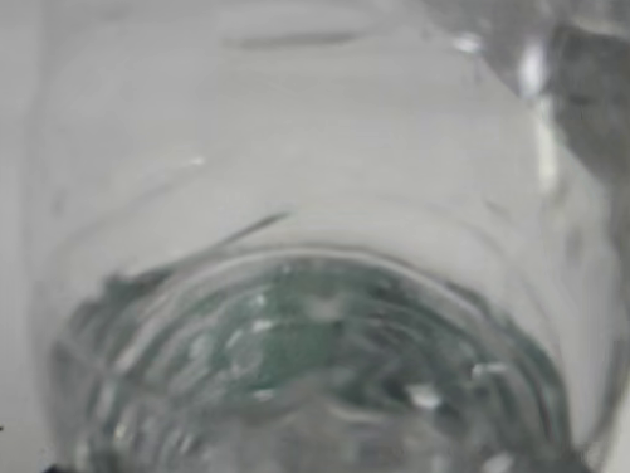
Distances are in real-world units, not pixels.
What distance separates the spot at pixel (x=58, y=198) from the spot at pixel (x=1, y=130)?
3.0 in

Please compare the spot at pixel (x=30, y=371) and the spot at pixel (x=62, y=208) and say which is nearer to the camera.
The spot at pixel (x=30, y=371)

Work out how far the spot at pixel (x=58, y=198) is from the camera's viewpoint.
10.3 in

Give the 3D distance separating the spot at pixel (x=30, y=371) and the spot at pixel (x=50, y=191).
4.0 in

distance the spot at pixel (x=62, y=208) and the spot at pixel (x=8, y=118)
3.8 in

